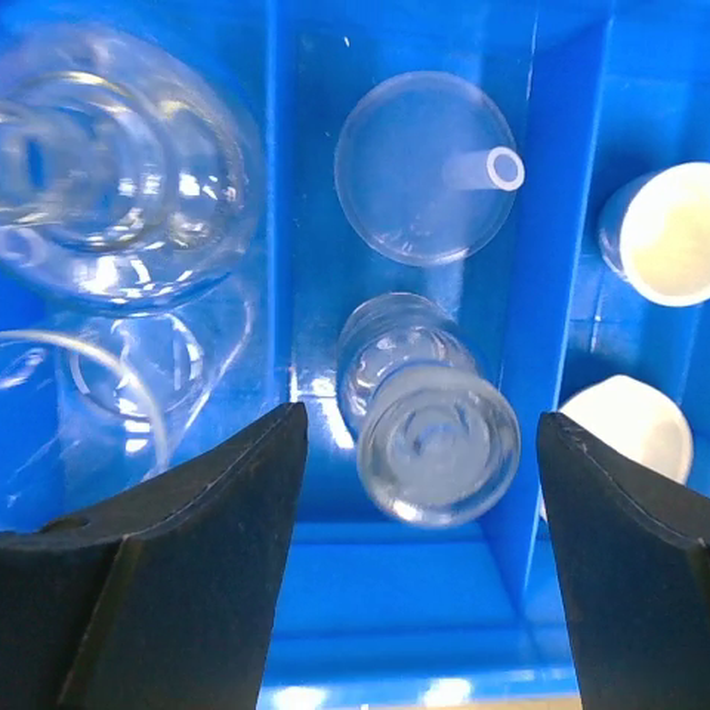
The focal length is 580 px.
For my lab report, what is the width of the funnel? (in millimetres) Number only.
64
Camera-to-blue bin range? (in millimetres) Number only.
166
